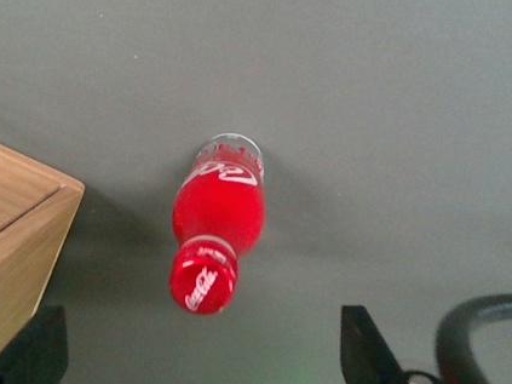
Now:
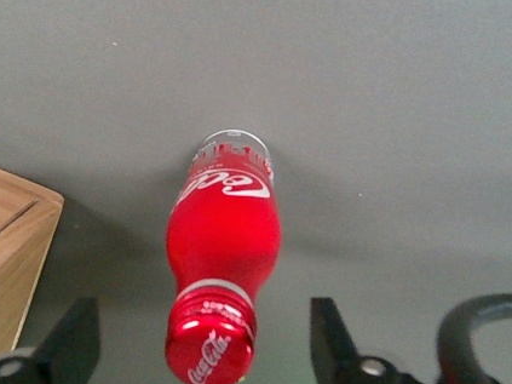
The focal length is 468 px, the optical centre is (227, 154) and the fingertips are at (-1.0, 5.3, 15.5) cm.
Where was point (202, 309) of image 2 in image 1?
[197, 252]
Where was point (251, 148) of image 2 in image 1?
[245, 148]
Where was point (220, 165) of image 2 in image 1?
[218, 159]
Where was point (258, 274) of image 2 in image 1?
[243, 240]
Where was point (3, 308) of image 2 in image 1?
[30, 274]
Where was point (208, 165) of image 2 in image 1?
[209, 159]
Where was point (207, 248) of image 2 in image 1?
[204, 216]
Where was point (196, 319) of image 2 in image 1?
[193, 259]
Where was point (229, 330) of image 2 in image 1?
[217, 267]
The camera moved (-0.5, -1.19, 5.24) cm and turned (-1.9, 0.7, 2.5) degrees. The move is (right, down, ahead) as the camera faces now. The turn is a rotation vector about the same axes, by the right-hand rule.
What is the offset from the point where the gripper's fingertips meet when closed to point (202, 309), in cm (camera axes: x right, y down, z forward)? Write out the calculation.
Match in image 1: (197, 252)
Lens distortion: small
Corrected for the turn = (197, 252) rotated by (1.9, -0.7, -2.5) degrees = (195, 237)
Disparity in y = 237 - 309 = -72 px
Pixels from centre = 237 - 154 = 83 px
Depth = (focal length * move down - pixels from centre * move ahead) / disparity = (468 * (-1.19) - 83 * 5.24) / (-72) = (-556.92 - 434.92) / (-72) = -991.84 / (-72) = 13.8 cm
Right of the camera = (x - centre x) * depth / focal length = (202 - 227) * 13.8 / 468 = -0.7 cm
Down from the camera = (y - centre y) * depth / focal length = (309 - 154) * 13.8 / 468 = 4.6 cm
Offset = (right, down, depth) - fingertips = (-0.7, 4.6, 13.8) - (-1.0, 5.3, 15.5) = (0.3, -0.7, -1.7) cm
Between the fingers? yes
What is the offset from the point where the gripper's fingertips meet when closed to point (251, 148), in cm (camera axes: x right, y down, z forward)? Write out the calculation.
Match in image 1: (245, 148)
Lens distortion: small
Corrected for the turn = (245, 148) rotated by (1.9, -0.7, -2.5) degrees = (239, 132)
Disparity in y = 132 - 148 = -16 px
Pixels from centre = 132 - 154 = -22 px
Depth = (focal length * move down - pixels from centre * move ahead) / disparity = (468 * (-1.19) - (-22) * 5.24) / (-16) = (-556.92 - (-115.28)) / (-16) = -441.64 / (-16) = 27.6 cm
Right of the camera = (x - centre x) * depth / focal length = (251 - 227) * 27.6 / 468 = 1.4 cm
Down from the camera = (y - centre y) * depth / focal length = (148 - 154) * 27.6 / 468 = -0.4 cm
Offset = (right, down, depth) - fingertips = (1.4, -0.4, 27.6) - (-1.0, 5.3, 15.5) = (2.4, -5.7, 12.1) cm
Between the fingers? no
